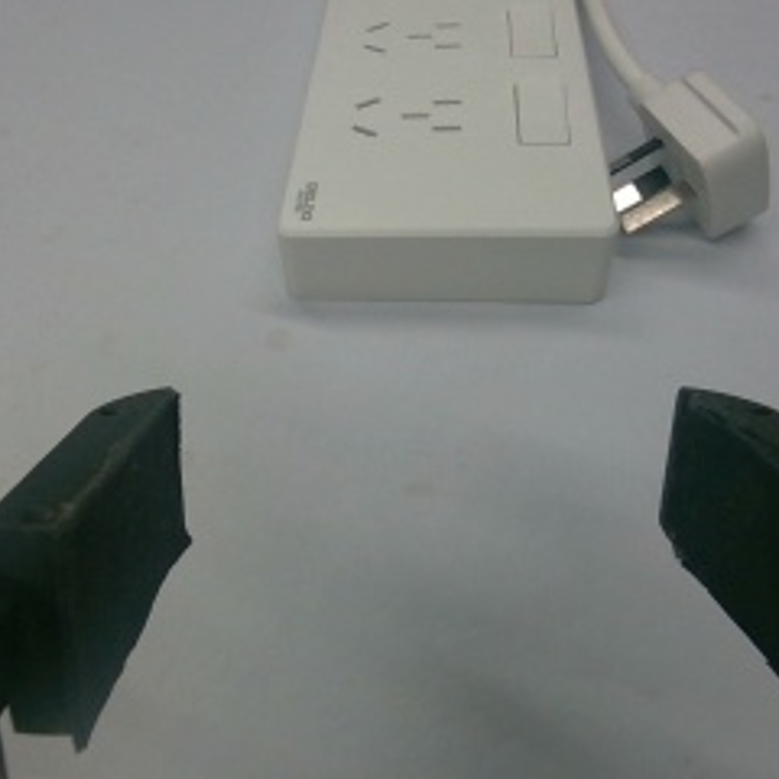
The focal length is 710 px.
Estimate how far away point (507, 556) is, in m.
0.150
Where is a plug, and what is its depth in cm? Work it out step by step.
Position in the image: (712, 176)
Opposite edges: (631, 154), (767, 154)
Apparent size = 767 - 631 = 136 px
True size ≈ 3.4 cm
Distance from the camera = focal length · true size / apparent size = 710 · 3.4 / 136 = 17.8 cm
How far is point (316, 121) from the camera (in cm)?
20.7
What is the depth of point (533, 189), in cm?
18.1
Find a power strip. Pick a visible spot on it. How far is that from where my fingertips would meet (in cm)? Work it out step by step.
Where the fingertips would meet: pixel (414, 430), depth ≈ 11.2 cm
Power strip: pixel (449, 202), depth ≈ 18.1 cm
Ahead = object depth - fingertip depth = 18.1 - 11.2 = 6.9 cm
Right of the fingertips ≈ 1.4 cm
Down from the fingertips ≈ -5.4 cm
Distance = √(ahead² + right² + down²) = √(6.9² + 1.4² + (-5.4)²) = 8.9 cm
